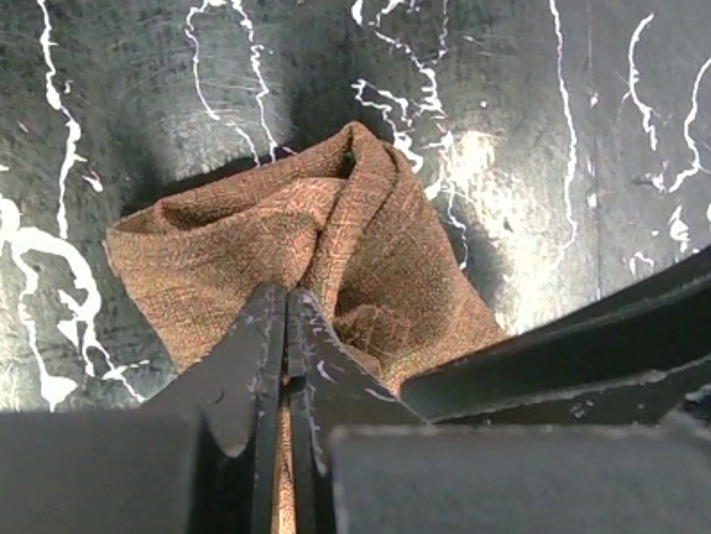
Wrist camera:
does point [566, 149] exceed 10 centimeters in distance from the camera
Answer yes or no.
Yes.

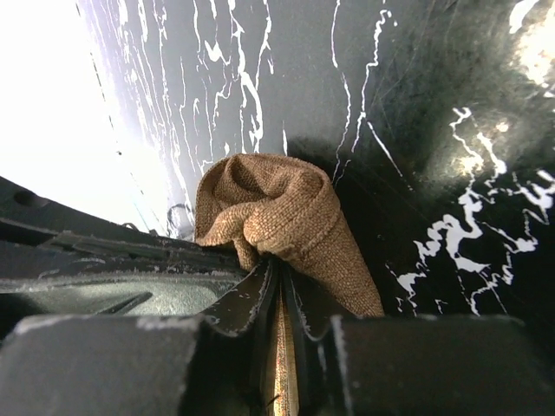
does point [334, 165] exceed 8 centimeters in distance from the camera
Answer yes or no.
Yes.

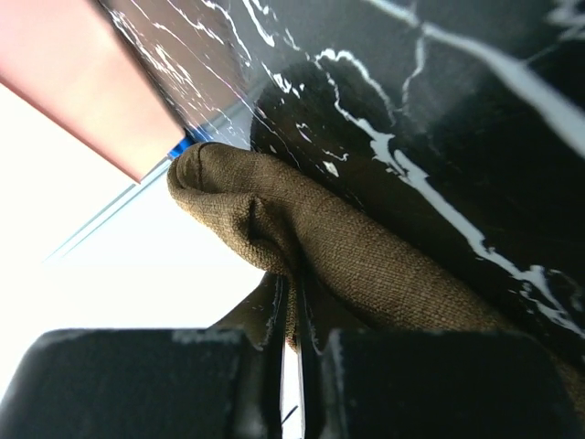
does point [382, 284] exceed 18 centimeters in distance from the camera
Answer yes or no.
No.

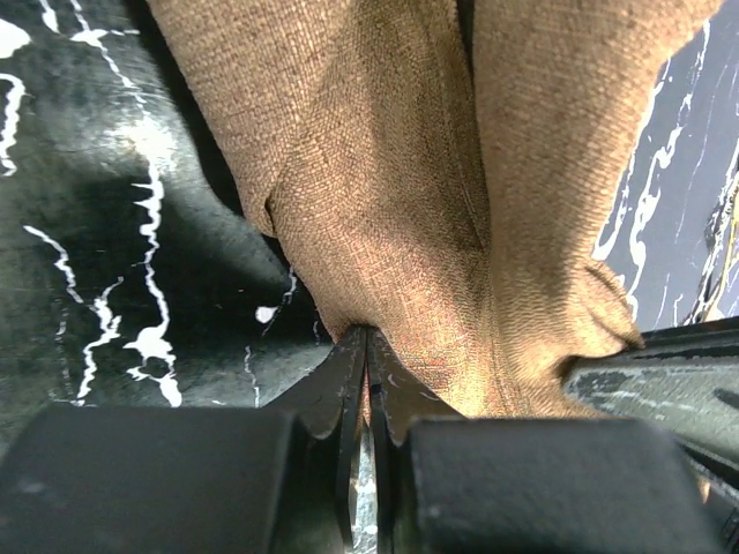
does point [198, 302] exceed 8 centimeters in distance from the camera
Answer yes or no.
Yes.

